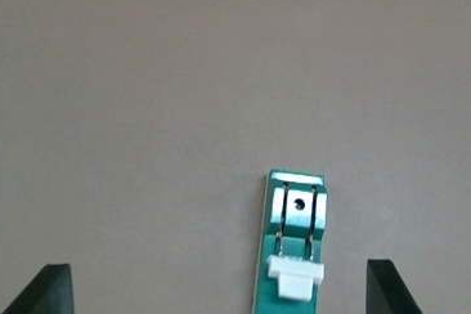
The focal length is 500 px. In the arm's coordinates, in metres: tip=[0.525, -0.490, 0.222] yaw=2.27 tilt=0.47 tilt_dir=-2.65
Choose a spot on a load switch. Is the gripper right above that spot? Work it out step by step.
Load switch: at (290, 272)
Where the gripper would land: (212, 275)
Offset right in the picture ≈ 0.052 m
Offset up in the picture ≈ 0.001 m
Picture right, in the arm's axes = (cos(yaw), sin(yaw)) = (cos(2.27), sin(2.27)) = (-0.644, 0.765)
Picture up, in the arm's axes = (-sin(yaw), cos(yaw)) = (-0.765, -0.644)
Move = offset right · picture right + offset up · picture up = 0.052 · (-0.644, 0.765) + 0.001 · (-0.765, -0.644) = (-0.034, 0.039) m
Goal = tip + move = (0.525, -0.490) + (-0.034, 0.039) = (0.491, -0.451) m
Length of the move = √((-0.034)² + 0.039²) = 0.052 m
Lined up (within 0.02 m)? 0.052 ≥ 0.02, so no
